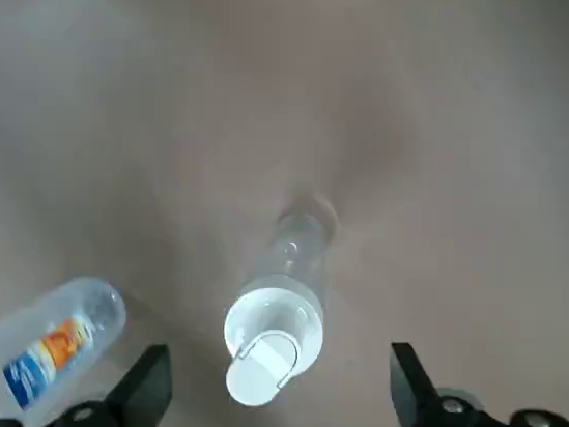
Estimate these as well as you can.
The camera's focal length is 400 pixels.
Prompt: would the white flip cap at column 261, row 368 be more than 5 cm across
Response: No.

Prompt: Length of the white flip cap at column 261, row 368 (longest side)? [cm]
Response: 4.5 cm.

Prompt: What's the camera depth reading for the white flip cap at column 261, row 368? [cm]
Response: 20.9 cm.

